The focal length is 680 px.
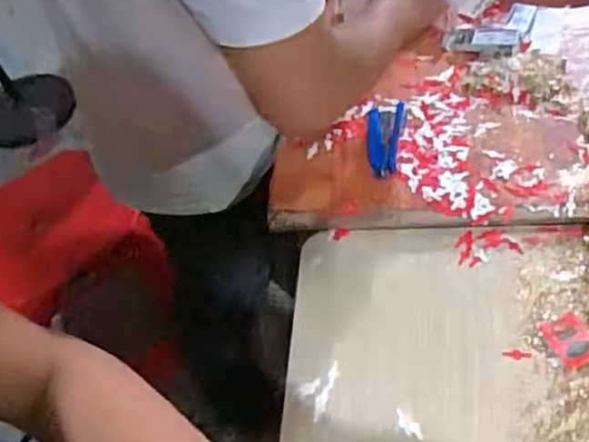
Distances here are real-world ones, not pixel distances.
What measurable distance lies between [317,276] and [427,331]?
149mm

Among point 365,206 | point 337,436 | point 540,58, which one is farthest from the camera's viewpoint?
point 540,58

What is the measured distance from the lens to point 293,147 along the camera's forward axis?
91.6 cm

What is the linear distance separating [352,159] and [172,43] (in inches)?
11.31

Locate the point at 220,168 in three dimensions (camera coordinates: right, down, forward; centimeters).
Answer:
(-8.8, -6.5, 86.5)

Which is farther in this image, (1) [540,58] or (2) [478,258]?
(1) [540,58]

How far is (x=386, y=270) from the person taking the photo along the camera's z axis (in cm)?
79.1

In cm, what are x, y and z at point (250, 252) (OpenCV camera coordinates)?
(-7.2, 5.6, 122.5)

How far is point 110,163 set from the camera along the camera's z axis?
0.922 m

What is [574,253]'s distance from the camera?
0.752 meters

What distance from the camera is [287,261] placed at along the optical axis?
121.2 cm

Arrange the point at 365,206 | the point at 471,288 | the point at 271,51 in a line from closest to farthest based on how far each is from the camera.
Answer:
1. the point at 271,51
2. the point at 471,288
3. the point at 365,206

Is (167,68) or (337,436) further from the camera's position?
(167,68)

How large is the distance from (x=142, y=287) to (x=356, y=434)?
69.3cm

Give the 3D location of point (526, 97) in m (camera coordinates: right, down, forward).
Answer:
(0.324, -0.172, 0.906)

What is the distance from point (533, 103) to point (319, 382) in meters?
0.485

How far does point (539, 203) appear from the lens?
796 millimetres

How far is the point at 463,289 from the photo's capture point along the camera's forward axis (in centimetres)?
76.2

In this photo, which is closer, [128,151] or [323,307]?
[323,307]

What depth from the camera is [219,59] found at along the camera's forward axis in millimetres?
723

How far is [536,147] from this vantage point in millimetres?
845

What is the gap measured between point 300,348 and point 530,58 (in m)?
0.552

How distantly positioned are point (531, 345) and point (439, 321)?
0.335 feet
